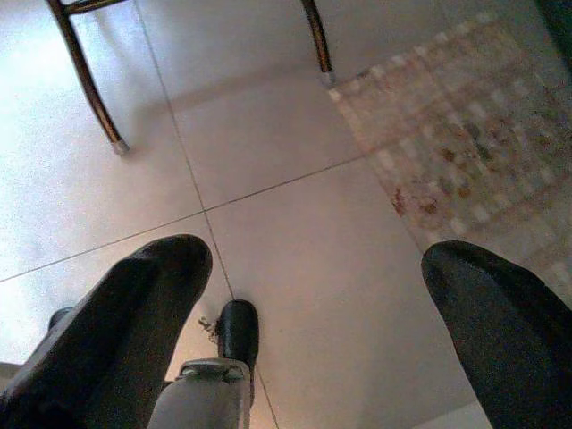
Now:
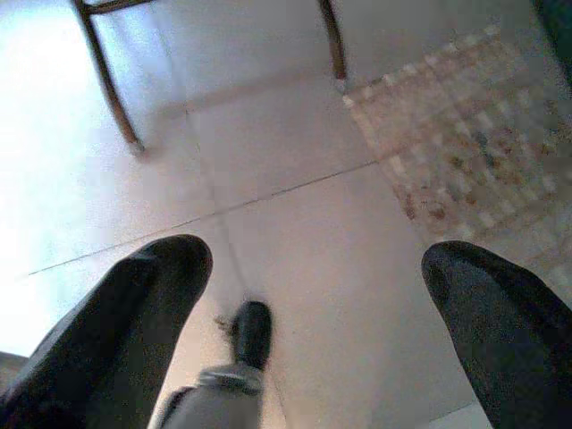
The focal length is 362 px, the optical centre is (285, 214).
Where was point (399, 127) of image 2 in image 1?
[388, 120]
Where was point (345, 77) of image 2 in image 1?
[331, 70]
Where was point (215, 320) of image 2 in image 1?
[199, 321]
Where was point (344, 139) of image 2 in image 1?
[331, 134]
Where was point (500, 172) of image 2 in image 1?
[494, 165]
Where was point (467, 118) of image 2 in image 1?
[459, 109]
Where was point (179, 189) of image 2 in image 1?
[163, 188]
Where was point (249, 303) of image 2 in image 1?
[235, 302]
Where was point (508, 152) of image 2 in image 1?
[503, 143]
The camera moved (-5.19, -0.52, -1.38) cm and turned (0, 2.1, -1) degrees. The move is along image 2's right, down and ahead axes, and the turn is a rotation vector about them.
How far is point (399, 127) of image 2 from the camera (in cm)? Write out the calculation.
Same point in image 1: (388, 120)
Lens distortion: small
Corrected for the turn = (388, 120) rotated by (0, -2.1, 1) degrees = (375, 123)
Shift in x = 375 - 399 = -24 px
Pixels from centre = 375 - 285 = 90 px
Depth = (focal length · move right - pixels from centre · move ahead) / shift = (362 · (-5.19) - 90 · (-1.38)) / (-24) = (-1878.78 - (-124.2)) / (-24) = -1754.58 / (-24) = 73.1 cm
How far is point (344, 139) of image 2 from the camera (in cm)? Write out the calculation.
Same point in image 1: (331, 134)
Lens distortion: small
Corrected for the turn = (331, 134) rotated by (0, -2.1, 1) degrees = (319, 135)
Shift in x = 319 - 344 = -25 px
Pixels from centre = 319 - 285 = 34 px
Depth = (focal length · move right - pixels from centre · move ahead) / shift = (362 · (-5.19) - 34 · (-1.38)) / (-25) = (-1878.78 - (-46.92)) / (-25) = -1831.86 / (-25) = 73.3 cm
